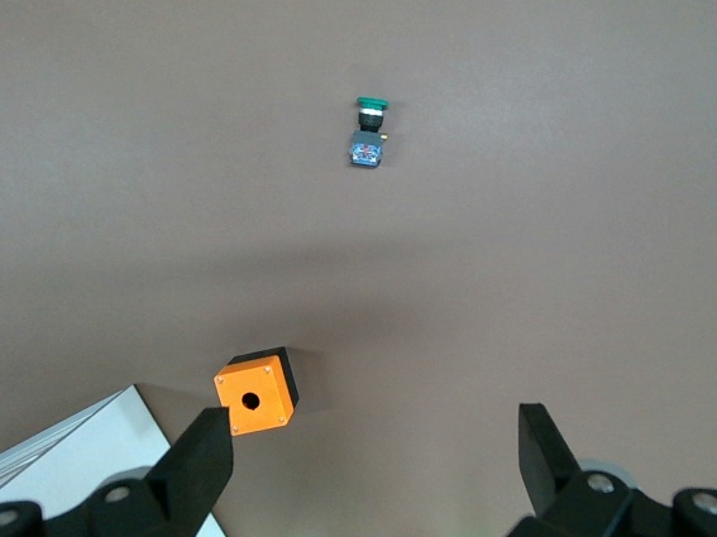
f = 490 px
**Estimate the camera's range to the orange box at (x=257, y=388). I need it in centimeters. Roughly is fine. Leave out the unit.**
58

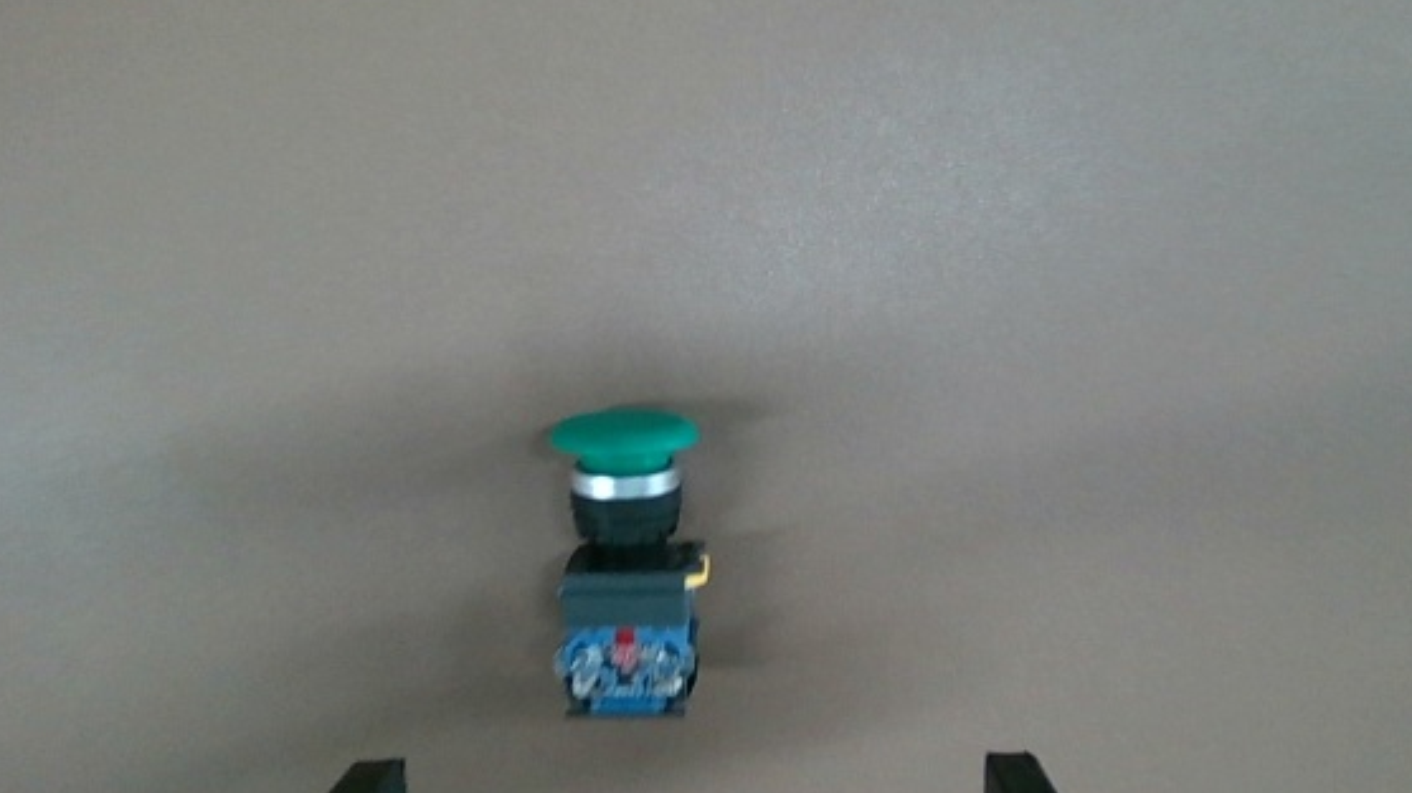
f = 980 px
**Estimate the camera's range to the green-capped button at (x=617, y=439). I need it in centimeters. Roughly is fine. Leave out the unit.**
25

